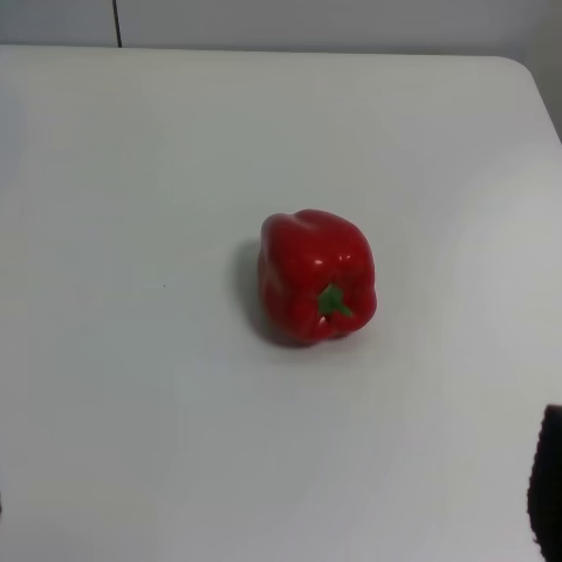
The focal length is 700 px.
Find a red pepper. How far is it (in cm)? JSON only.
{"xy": [316, 269], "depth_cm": 41.9}
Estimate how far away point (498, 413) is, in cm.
42.4
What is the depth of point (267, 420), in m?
0.419
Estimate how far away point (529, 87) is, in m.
0.630
